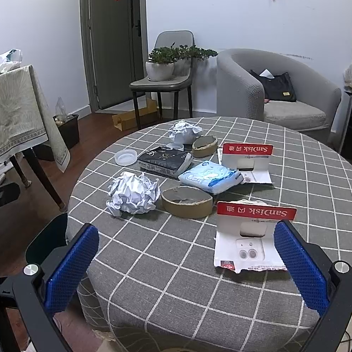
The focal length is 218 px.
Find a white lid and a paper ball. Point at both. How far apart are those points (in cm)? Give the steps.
White lid: at (126, 156), depth ~ 38.1 cm
Paper ball: at (134, 193), depth ~ 24.6 cm
Offset in the image plane ~ 6.5 cm
Depth offset = 38.1 - 24.6 = 13.5 cm
Distance = sqrt(offset in the image plane**2 + depth offset**2) = sqrt(6.5**2 + 13.5**2) = 15.0 cm
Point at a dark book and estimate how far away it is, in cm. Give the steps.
Pixel: (165, 161)
Edges: (139, 154), (188, 167)
Span in pixels = sqrt((188 - 139)**2 + (167 - 154)**2) = 51 px
Physical span ~ 8.2 cm
Distance = focal length * physical span / span in pixels = 218 * 8.2 / 51 = 35.1 cm
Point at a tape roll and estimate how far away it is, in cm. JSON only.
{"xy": [186, 202], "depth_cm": 24.8}
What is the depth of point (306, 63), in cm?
138.0
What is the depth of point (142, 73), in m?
2.85
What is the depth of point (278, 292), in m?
0.16
